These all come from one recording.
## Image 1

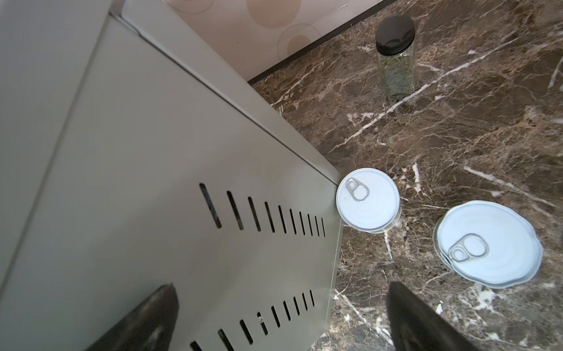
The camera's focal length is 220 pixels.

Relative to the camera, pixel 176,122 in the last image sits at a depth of 9.8cm.
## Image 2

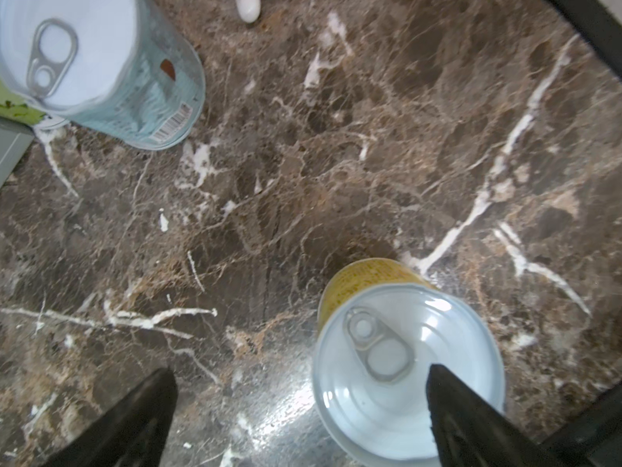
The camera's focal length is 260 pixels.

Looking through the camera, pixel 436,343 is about 10.6cm away.
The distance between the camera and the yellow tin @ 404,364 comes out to 10.8cm.
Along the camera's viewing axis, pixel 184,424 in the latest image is 18.2cm out.
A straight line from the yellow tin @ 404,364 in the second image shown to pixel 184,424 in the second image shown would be 16.6cm long.
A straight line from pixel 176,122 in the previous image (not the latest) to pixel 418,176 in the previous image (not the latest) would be 31.5cm long.
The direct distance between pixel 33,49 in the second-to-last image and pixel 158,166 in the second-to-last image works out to 4.7cm.
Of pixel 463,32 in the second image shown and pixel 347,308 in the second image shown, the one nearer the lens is pixel 347,308 in the second image shown.
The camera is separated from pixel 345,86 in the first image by 39.4cm.
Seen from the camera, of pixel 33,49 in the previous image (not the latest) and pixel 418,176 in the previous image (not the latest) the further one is pixel 418,176 in the previous image (not the latest).
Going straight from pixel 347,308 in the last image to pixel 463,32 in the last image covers 16.2cm.
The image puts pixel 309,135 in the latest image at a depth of 16.4cm.
